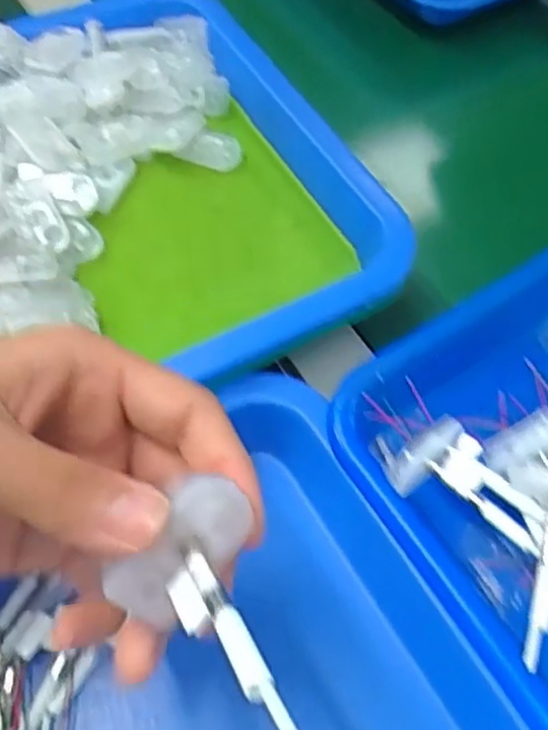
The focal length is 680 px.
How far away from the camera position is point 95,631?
181 mm

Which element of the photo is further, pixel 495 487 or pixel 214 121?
pixel 214 121

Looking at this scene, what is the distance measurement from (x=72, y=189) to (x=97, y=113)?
5.4 centimetres

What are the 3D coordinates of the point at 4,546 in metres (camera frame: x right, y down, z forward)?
(-0.076, 0.051, 0.205)

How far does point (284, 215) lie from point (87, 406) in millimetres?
189

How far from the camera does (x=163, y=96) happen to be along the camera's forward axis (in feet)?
1.217

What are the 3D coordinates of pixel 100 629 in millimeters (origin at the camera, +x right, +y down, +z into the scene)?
(-43, 67, 182)

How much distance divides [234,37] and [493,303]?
0.229 metres

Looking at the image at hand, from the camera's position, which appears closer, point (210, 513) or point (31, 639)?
point (210, 513)

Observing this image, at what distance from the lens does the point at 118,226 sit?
0.347m

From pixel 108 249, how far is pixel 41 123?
0.074 meters

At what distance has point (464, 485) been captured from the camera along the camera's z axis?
0.805 ft

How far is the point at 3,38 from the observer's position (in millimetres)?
367

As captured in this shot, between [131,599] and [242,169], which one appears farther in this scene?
[242,169]

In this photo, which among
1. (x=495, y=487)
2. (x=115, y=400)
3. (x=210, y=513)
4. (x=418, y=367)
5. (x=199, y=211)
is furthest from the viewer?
(x=199, y=211)

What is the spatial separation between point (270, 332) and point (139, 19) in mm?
233

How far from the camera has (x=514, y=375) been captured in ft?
0.994

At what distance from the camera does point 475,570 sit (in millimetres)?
257

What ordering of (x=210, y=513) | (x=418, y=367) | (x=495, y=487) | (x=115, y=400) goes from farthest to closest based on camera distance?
(x=418, y=367)
(x=495, y=487)
(x=115, y=400)
(x=210, y=513)

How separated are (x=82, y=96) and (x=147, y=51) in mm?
47

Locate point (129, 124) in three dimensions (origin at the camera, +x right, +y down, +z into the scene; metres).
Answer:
(-0.077, -0.129, 0.365)

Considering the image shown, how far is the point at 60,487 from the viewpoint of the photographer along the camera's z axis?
16.3 centimetres

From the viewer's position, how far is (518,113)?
1.967 ft
